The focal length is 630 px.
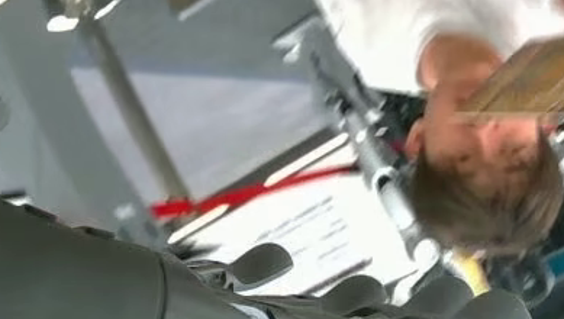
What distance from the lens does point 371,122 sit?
6.768 feet

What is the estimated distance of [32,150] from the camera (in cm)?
146.7

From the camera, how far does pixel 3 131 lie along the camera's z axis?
4.928ft

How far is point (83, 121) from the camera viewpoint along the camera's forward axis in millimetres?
1549

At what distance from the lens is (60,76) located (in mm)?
1563
